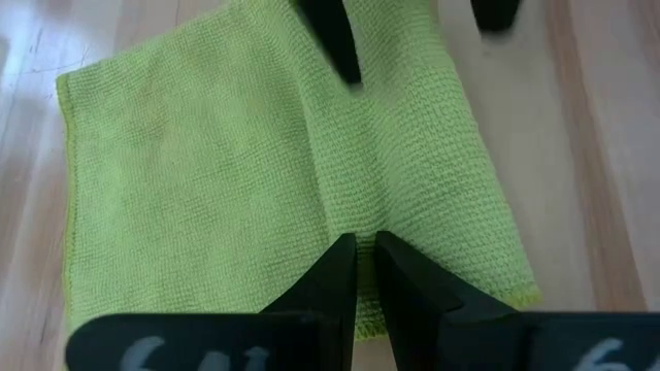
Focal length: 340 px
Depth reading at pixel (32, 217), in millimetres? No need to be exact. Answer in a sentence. The estimated depth of pixel (32, 217) from the camera is 175 millimetres.
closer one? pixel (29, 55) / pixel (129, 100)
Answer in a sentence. Of pixel (29, 55) and pixel (129, 100), the lower depth value goes to pixel (129, 100).
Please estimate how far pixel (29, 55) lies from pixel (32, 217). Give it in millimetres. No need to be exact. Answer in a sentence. Pixel (29, 55) and pixel (32, 217) sit about 115 millimetres from each other.
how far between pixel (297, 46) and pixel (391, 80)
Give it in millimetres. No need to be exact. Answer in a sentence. The segment joining pixel (297, 46) and pixel (391, 80) has a length of 44 millimetres.
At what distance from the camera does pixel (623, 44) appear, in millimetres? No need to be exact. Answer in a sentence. As far as I can tell, pixel (623, 44) is 109 millimetres from the camera.
